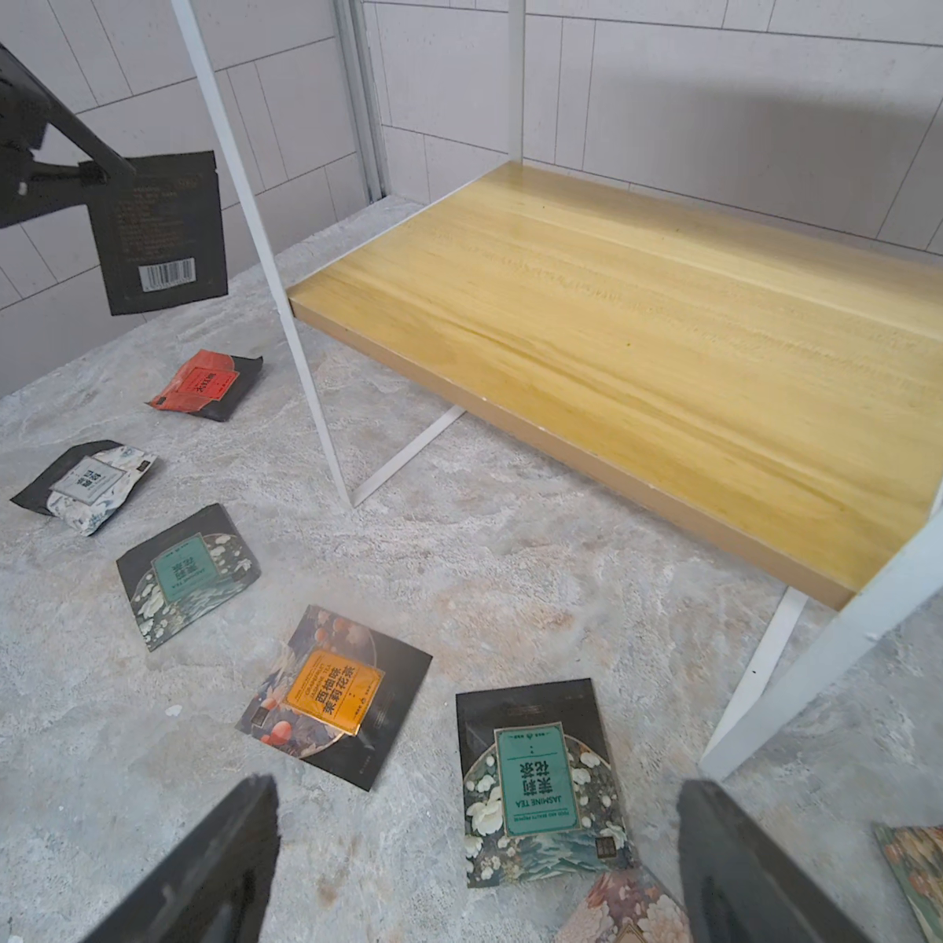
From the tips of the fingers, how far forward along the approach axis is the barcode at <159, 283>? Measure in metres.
0.326 m more.
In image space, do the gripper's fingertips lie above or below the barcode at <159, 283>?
The gripper's fingertips appear below the barcode at <159, 283> in the image.
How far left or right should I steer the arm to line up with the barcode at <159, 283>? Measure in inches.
Estimate: 8.7 in left.
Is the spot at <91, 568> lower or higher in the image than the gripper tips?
The spot at <91, 568> is higher in the image.
